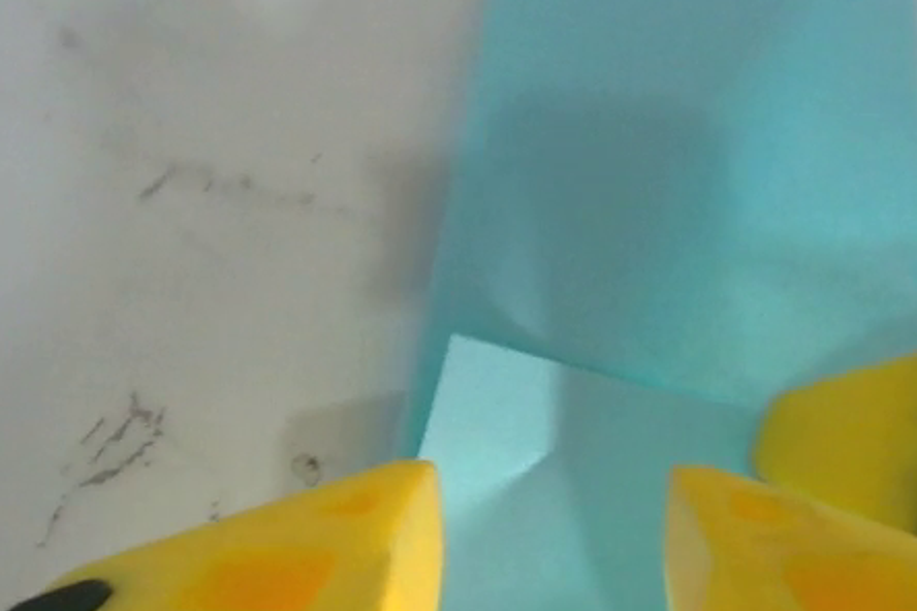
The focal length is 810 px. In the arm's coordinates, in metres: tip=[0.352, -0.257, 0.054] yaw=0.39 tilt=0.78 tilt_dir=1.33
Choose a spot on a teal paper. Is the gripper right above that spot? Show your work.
Teal paper: pixel (556, 455)
Where the gripper would land: (437, 458)
Error right in the picture ≈ 0.020 m
Error up in the picture ≈ -0.001 m
Picture right, in the arm's axes = (cos(yaw), sin(yaw)) = (cos(0.39), sin(0.39)) = (0.925, 0.380)
Picture up, in the arm's axes = (-sin(yaw), cos(yaw)) = (-0.380, 0.925)
Move = error right × picture right + error up × picture up = 0.020 × (0.925, 0.380) + (-0.001) × (-0.380, 0.925) = (0.019, 0.007) m
Goal = tip + move = (0.352, -0.257) + (0.019, 0.007) = (0.371, -0.250) m
Distance to move = √(0.019² + 0.007²) = 0.02025 m
Lined up (within 0.02 m)? 0.02025 ≥ 0.02, so no
